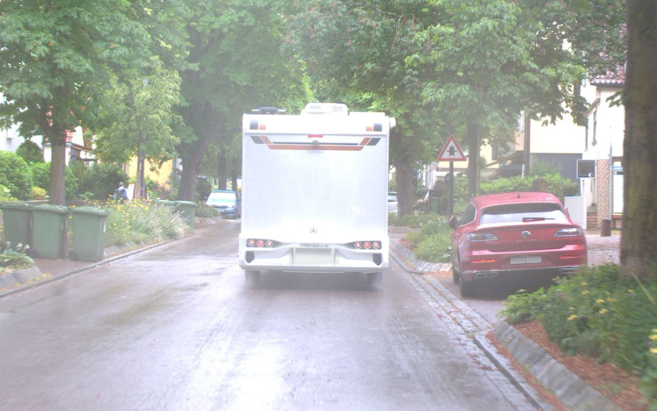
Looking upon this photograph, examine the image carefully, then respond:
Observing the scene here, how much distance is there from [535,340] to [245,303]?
6.68 meters

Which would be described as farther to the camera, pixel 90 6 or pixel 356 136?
pixel 90 6

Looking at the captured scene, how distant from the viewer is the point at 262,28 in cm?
5660

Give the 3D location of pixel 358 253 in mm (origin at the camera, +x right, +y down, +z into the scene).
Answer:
(443, 690, 20859)

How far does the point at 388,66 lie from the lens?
3093 cm

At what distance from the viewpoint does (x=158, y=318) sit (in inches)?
660

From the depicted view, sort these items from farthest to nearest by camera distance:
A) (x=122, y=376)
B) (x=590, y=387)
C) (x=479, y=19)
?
(x=479, y=19)
(x=122, y=376)
(x=590, y=387)

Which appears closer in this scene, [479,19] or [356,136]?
[356,136]

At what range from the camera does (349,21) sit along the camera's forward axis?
3115 cm

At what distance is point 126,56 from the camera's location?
2825 centimetres

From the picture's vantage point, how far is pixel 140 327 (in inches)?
613

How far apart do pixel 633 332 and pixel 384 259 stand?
10.8 meters

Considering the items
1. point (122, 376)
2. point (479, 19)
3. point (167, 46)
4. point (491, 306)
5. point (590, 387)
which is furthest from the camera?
point (167, 46)

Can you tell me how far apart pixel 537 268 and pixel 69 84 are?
11.9m

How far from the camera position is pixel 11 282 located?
20373 millimetres

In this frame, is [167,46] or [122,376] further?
[167,46]

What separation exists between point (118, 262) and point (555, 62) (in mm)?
11493

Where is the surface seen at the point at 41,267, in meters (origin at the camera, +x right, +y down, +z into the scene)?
(-4.64, 1.00, 23.10)

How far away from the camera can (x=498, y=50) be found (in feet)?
94.8

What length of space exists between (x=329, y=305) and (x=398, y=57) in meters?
11.7

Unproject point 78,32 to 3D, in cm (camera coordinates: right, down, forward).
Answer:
(-495, -339, 2830)

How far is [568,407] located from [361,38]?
71.2ft

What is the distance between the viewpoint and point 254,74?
184 feet
